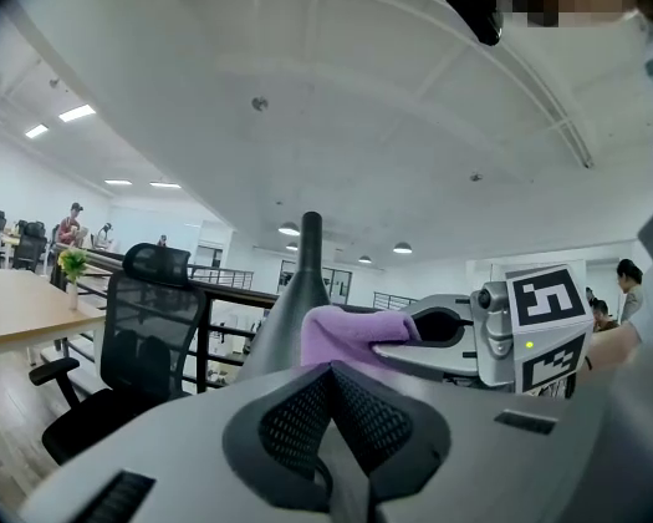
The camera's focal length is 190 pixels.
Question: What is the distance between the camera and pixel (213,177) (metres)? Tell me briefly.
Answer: Looks like 2.94 m.

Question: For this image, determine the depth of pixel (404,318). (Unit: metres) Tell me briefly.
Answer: Maybe 0.16 m.

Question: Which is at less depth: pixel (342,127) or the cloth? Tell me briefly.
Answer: The cloth, by the look of it.

